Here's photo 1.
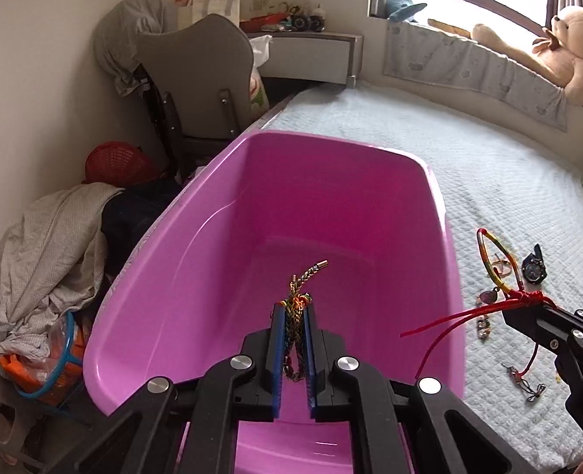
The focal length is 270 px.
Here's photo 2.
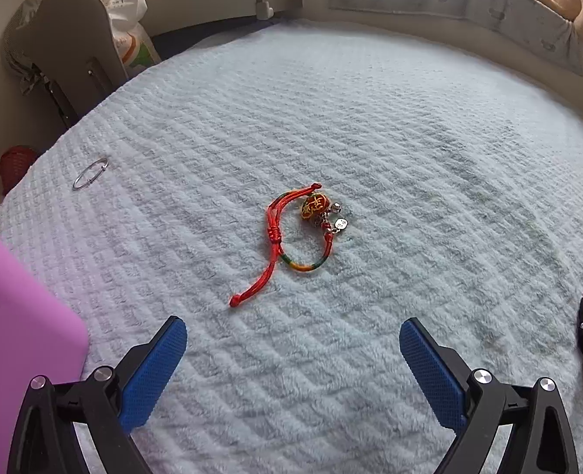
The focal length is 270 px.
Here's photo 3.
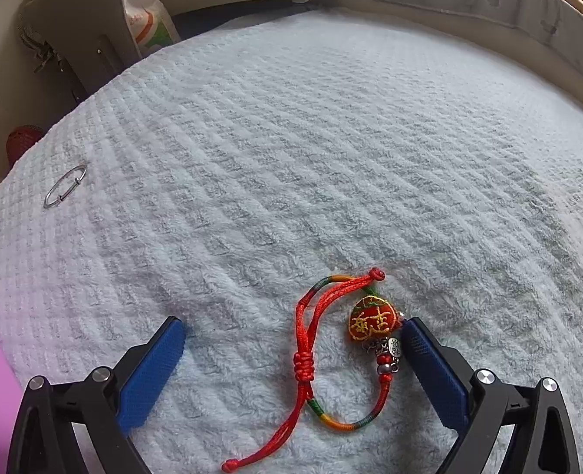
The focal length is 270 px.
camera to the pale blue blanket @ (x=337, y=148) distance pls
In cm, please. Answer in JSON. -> {"estimate_cm": 16.5}
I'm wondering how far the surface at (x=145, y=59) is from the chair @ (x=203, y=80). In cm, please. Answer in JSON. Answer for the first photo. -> {"estimate_cm": 25.8}
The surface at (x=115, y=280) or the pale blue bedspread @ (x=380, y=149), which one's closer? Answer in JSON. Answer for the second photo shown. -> {"estimate": "surface at (x=115, y=280)"}
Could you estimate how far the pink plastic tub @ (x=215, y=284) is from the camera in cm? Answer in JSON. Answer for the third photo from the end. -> {"estimate_cm": 31.1}
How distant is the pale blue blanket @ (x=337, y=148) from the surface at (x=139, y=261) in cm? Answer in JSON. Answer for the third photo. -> {"estimate_cm": 13.6}
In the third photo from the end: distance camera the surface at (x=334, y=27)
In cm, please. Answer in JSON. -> {"estimate_cm": 104.3}
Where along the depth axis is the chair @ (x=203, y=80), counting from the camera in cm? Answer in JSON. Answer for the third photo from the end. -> {"estimate_cm": 73.4}
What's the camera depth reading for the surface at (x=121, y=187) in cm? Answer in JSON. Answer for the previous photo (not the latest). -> {"estimate_cm": 21.2}
